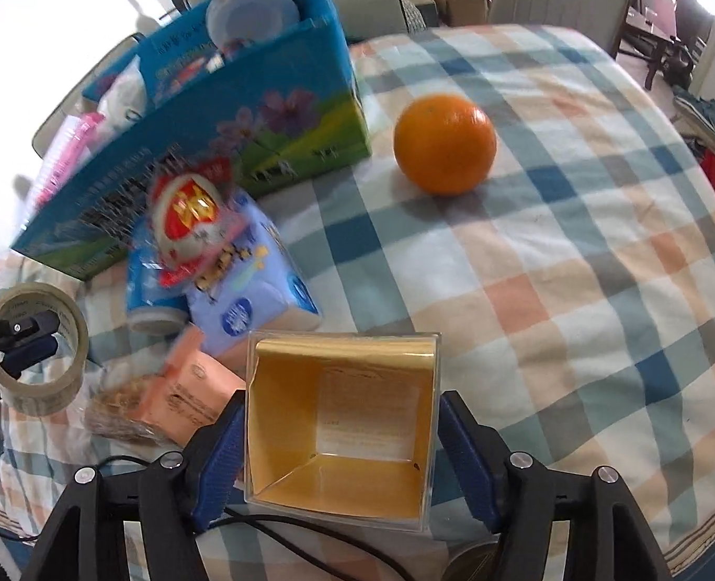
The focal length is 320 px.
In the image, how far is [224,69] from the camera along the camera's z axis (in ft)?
0.411

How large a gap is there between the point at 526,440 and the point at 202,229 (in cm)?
20.4

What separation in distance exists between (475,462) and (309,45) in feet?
0.605

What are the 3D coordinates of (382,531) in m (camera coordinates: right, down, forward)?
(0.015, 0.133, 0.142)

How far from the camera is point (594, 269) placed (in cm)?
15.7

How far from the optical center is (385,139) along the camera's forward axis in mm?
223

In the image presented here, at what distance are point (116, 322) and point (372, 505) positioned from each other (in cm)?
26.7

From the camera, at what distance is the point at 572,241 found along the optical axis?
167 mm

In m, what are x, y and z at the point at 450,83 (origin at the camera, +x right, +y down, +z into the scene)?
(0.082, -0.181, 0.231)

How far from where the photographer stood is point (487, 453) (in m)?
0.073

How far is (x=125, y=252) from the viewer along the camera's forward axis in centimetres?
24.4

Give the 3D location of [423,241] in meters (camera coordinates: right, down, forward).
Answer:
(0.039, -0.029, 0.186)

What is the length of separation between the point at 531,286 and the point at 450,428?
107mm

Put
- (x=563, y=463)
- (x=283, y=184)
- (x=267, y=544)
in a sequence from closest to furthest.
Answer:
(x=563, y=463), (x=267, y=544), (x=283, y=184)

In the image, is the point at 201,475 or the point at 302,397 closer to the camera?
the point at 201,475

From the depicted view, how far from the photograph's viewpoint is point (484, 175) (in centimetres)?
17.3

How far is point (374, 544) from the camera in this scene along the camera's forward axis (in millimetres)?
140

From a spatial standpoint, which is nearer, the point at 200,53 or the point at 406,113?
the point at 406,113

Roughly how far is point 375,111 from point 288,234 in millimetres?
128

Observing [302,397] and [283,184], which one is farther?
[283,184]

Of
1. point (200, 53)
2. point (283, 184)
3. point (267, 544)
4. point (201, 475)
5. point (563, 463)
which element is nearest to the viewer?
point (201, 475)

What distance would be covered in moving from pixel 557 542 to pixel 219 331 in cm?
22.0

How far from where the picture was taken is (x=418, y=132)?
0.162 m
